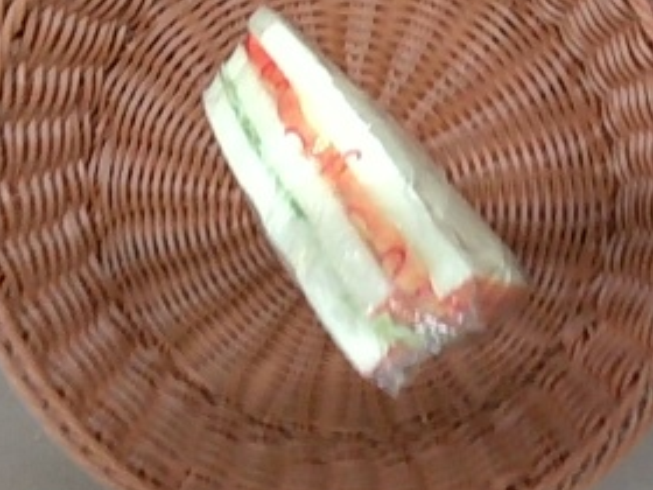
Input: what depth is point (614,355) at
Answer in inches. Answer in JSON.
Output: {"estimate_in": 13.8}
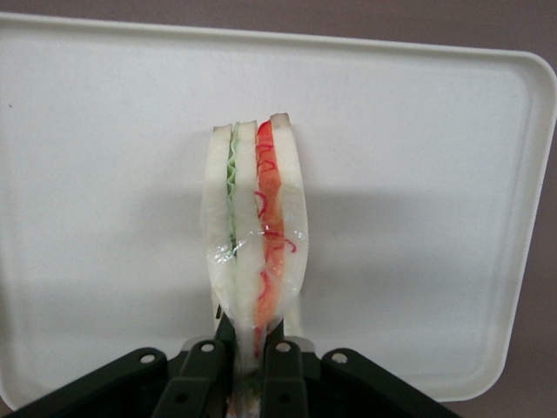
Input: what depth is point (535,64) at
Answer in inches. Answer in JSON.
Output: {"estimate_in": 8.9}
